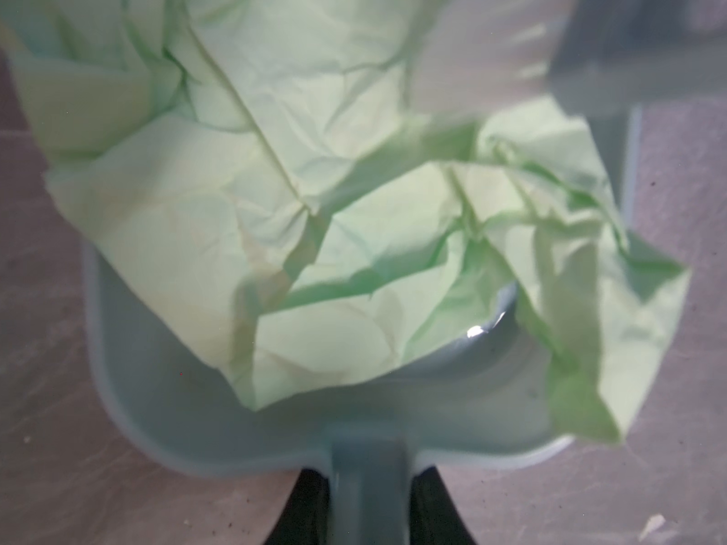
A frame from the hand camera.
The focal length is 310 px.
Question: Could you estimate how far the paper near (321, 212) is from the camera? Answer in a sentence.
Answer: The camera is separated from the paper near (321, 212) by 68 millimeters.

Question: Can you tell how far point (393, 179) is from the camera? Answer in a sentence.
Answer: Measured from the camera, point (393, 179) is 71 millimeters away.

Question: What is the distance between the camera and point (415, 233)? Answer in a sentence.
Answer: From the viewpoint of this photo, point (415, 233) is 68 millimeters away.

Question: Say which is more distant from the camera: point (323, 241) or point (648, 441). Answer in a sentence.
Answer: Ranking point (323, 241) and point (648, 441) by depth, the farther comes out as point (648, 441).

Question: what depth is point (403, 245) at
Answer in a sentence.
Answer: The photo places point (403, 245) at a depth of 68 millimeters.

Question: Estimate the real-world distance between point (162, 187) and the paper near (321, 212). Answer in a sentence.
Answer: The Euclidean distance from point (162, 187) to the paper near (321, 212) measures 32 millimeters.

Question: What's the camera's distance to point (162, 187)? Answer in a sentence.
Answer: The z-distance from the camera to point (162, 187) is 63 millimeters.

